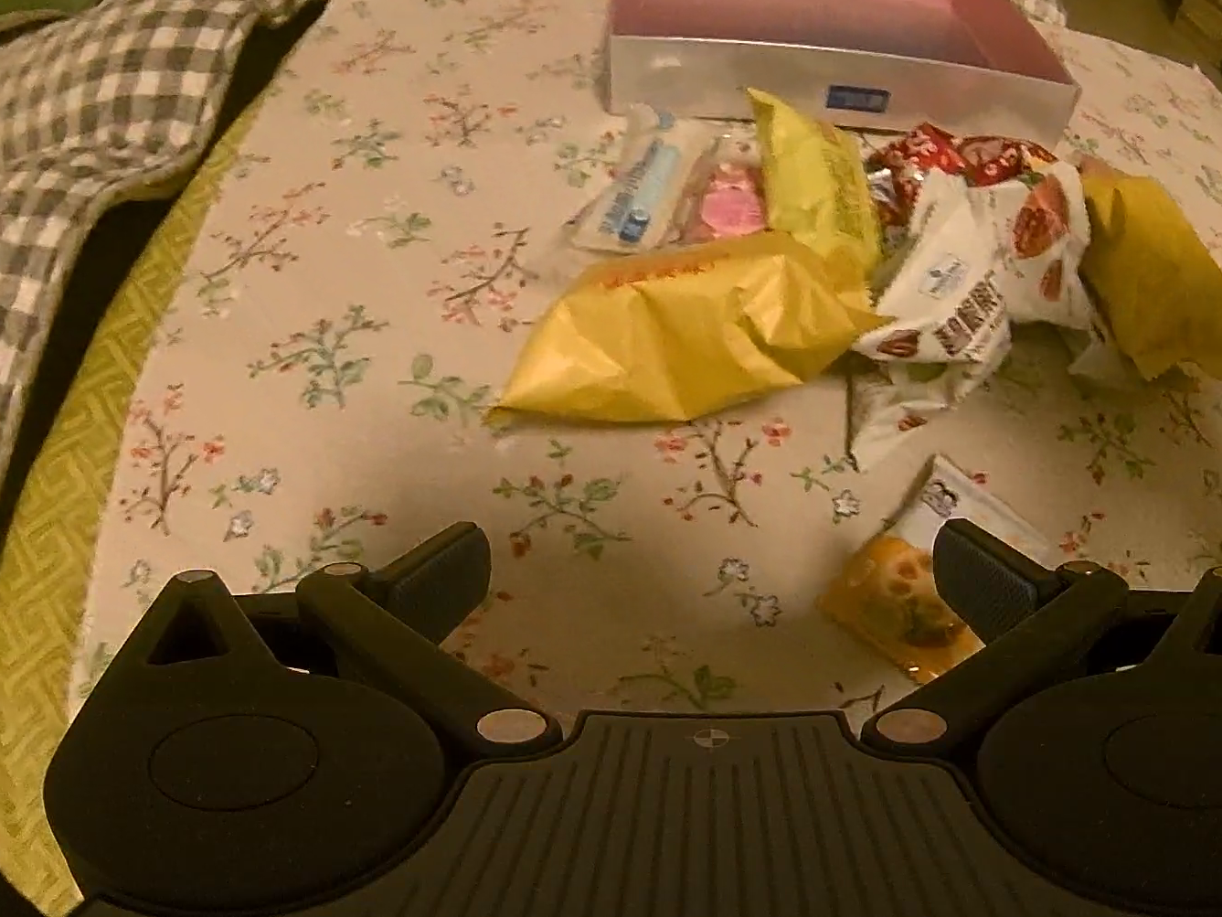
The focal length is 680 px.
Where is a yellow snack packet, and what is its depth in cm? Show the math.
Location: (689, 331)
Edge pixels: (517, 364), (867, 300)
Size in the image = √((867 − 517)² + (364 − 300)²) = 356 px
Physical size ≈ 10.0 cm
Depth = focal length × physical size ÷ size in the image = 680 × 10.0 ÷ 356 = 19.1 cm
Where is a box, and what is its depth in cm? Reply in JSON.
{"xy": [866, 34], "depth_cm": 39.8}
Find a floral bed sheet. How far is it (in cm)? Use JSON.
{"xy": [354, 306], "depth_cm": 23.4}
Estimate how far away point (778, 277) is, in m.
0.178
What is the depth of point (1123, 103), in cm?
40.3
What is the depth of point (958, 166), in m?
0.274
